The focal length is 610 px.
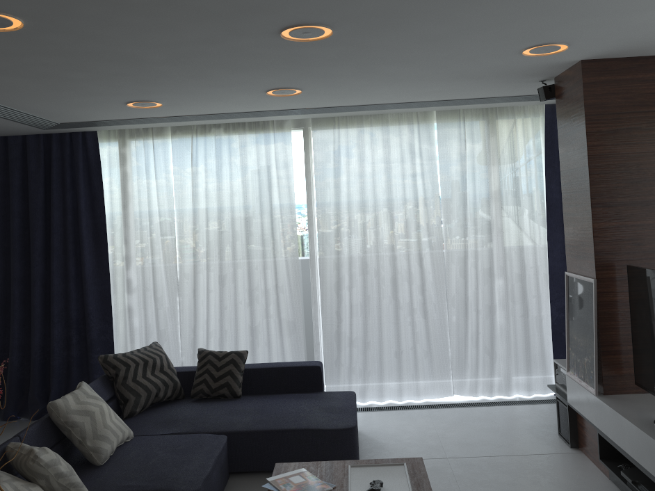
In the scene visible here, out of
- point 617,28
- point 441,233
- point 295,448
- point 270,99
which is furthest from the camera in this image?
point 441,233

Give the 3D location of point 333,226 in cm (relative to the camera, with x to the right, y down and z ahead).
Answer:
(5, -17, 551)

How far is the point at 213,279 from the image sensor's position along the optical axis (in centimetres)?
563

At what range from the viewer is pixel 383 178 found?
546 cm

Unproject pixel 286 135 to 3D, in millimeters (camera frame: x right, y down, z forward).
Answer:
(-369, -993, 5512)

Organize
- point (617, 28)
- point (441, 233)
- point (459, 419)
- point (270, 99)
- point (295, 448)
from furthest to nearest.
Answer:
point (441, 233) > point (459, 419) > point (270, 99) > point (295, 448) > point (617, 28)

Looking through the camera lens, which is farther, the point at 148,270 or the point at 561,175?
the point at 148,270

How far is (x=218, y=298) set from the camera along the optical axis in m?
5.59

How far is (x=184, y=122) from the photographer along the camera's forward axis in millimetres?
5278

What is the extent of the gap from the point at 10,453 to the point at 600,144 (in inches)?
145

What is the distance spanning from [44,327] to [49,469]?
296 cm

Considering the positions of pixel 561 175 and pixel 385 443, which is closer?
pixel 561 175

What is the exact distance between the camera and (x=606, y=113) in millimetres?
3713

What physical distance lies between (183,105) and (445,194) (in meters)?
2.39

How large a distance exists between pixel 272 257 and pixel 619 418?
10.1 ft

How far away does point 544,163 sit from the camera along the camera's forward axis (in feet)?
17.8

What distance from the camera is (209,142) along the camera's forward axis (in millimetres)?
5573

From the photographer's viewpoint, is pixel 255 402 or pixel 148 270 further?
pixel 148 270

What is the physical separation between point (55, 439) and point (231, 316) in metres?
2.16

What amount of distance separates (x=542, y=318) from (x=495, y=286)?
1.63ft

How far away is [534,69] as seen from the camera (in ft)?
12.8

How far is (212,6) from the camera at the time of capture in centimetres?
243

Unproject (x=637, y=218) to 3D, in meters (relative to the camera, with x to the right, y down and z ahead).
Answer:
(1.89, -0.16, 3.74)
